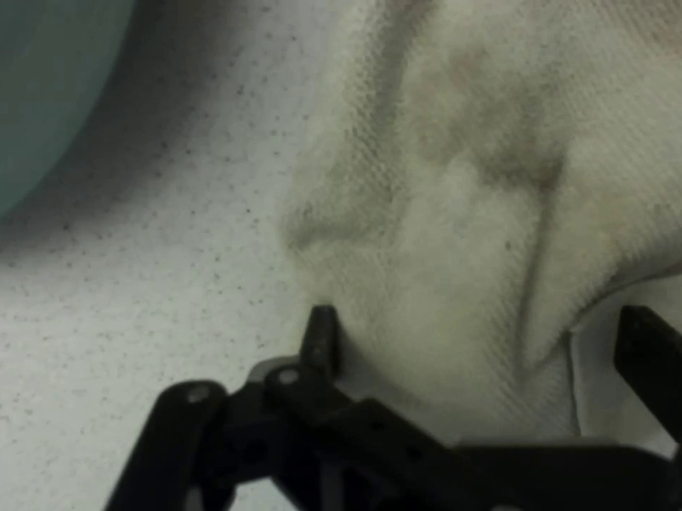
The distance between the camera and the surface at column 619, row 27 comes out to 128 mm.
In this photo, of the surface at column 393, row 314 and the surface at column 84, row 130, the one closer to the camera is the surface at column 393, row 314.
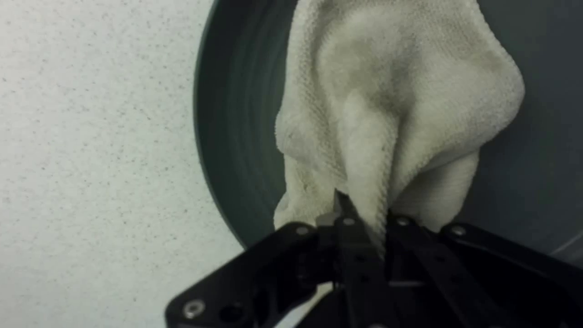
The distance between the camera and the surface at column 209, row 179 comes out to 211 mm.
In this photo, of the surface at column 389, row 61 and the surface at column 148, row 149, the one closer to the camera is the surface at column 389, row 61.
